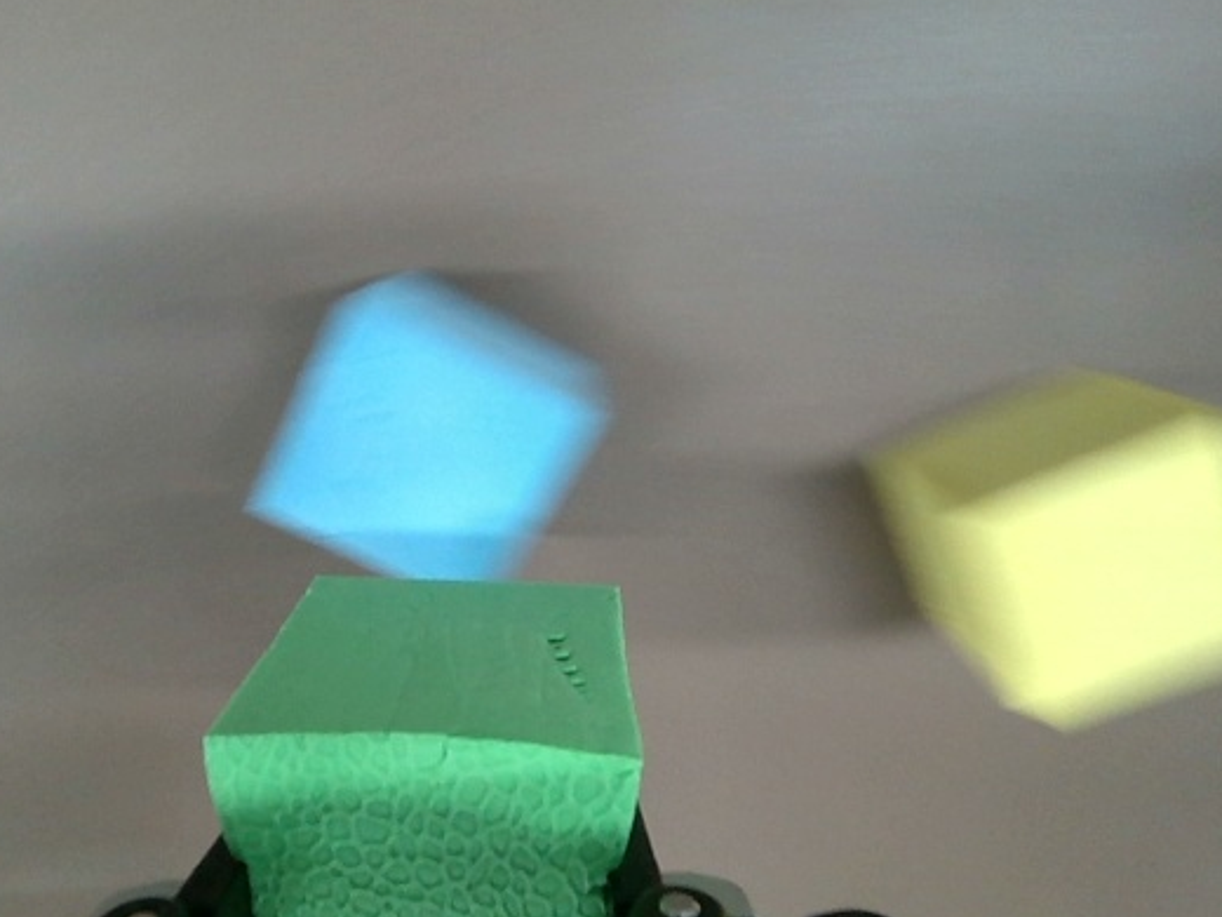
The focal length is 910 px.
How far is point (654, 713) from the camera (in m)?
0.299
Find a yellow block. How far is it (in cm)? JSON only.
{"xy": [1065, 523], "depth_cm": 21.2}
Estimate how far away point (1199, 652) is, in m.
0.221
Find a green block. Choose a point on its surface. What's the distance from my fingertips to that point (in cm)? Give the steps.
Where the fingertips would meet: at (439, 824), depth ≈ 16.4 cm
Green block: at (424, 760), depth ≈ 12.2 cm
Ahead = object depth - fingertip depth = 12.2 - 16.4 = -4.2 cm
Right of the fingertips ≈ 0.1 cm
Down from the fingertips ≈ -2.4 cm
Straight-line distance = sqrt(ahead^2 + right^2 + down^2) = sqrt((-4.2)^2 + 0.1^2 + (-2.4)^2) = 4.8 cm
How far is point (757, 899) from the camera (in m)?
0.320
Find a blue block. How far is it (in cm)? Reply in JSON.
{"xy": [438, 431], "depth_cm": 21.7}
